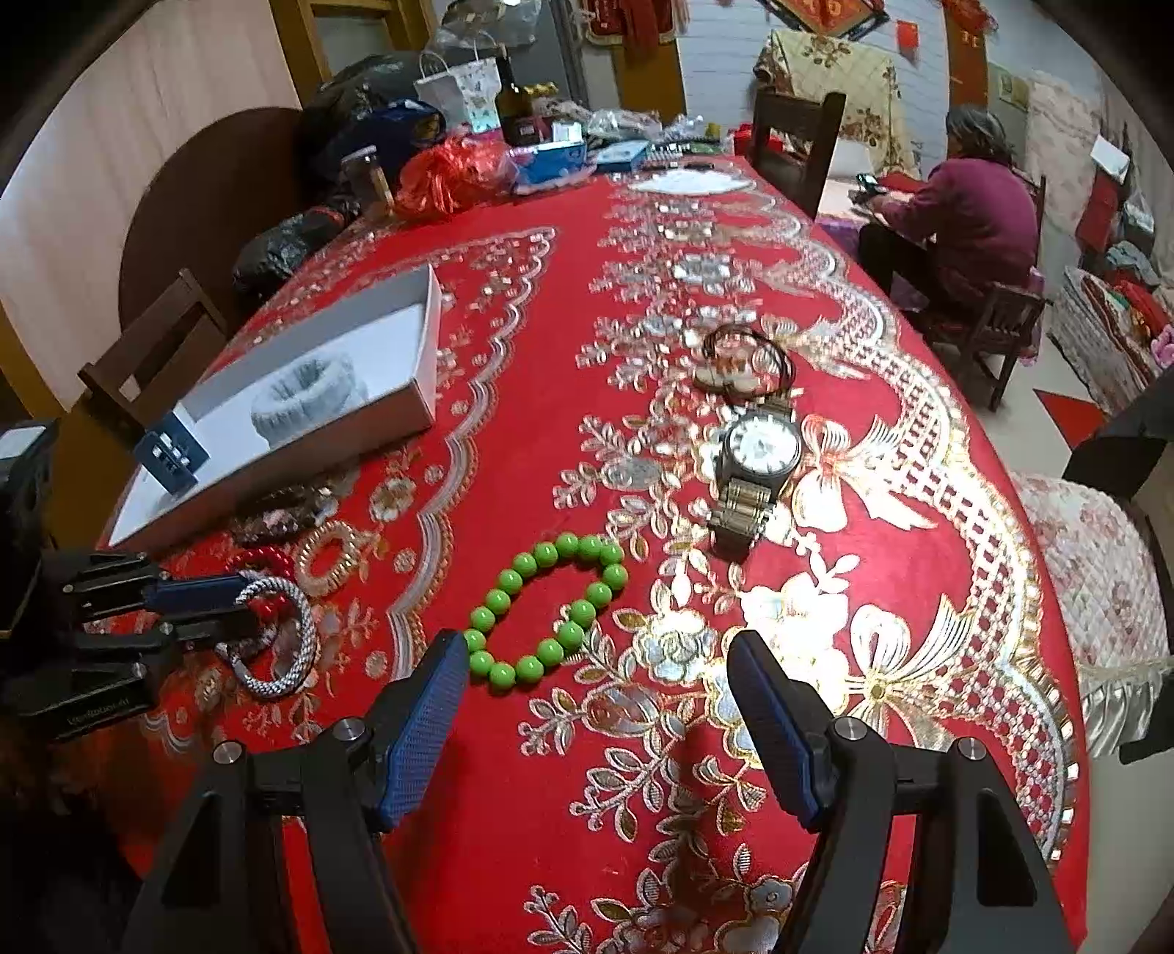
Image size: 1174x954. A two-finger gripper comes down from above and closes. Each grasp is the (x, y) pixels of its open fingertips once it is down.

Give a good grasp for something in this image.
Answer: [[705, 437], [816, 487]]

